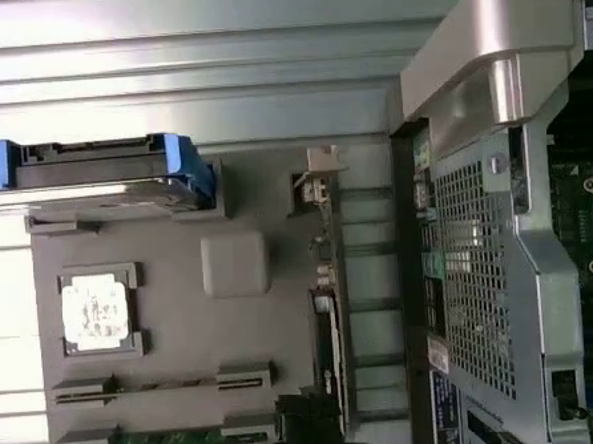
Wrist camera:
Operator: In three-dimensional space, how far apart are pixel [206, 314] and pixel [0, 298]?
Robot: Approximately 148 millimetres.
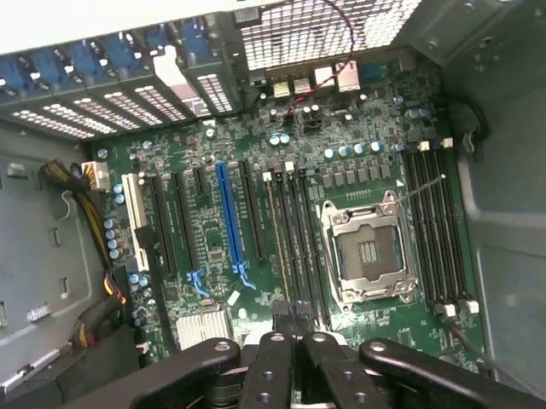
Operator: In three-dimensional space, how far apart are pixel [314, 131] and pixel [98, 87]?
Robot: Approximately 174 millimetres.
